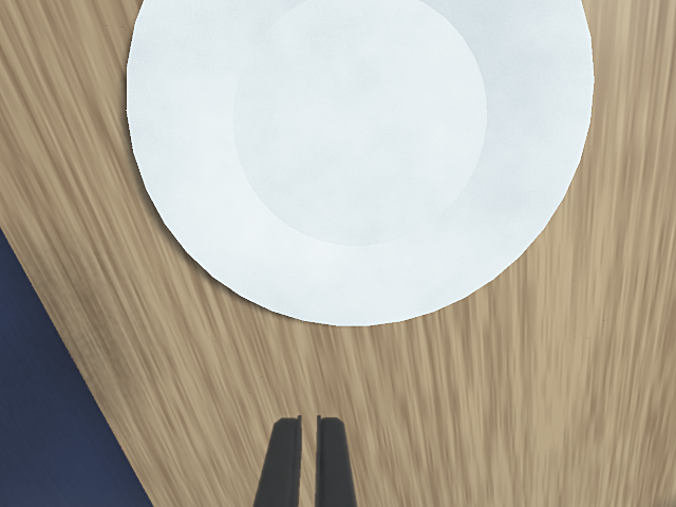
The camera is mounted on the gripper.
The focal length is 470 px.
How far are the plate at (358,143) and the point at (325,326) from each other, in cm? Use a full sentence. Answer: The direct distance between the plate at (358,143) and the point at (325,326) works out to 13.6 centimetres.
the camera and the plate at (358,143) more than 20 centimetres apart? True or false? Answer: true
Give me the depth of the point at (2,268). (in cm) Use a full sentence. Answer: Seen from the camera, the point at (2,268) lies at a depth of 65.8 centimetres.
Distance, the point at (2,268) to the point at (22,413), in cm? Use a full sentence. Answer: Measured in 3D, the distance from the point at (2,268) to the point at (22,413) is 20.3 centimetres.
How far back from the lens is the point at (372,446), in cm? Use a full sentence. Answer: The range from the camera to the point at (372,446) is 39.8 centimetres.
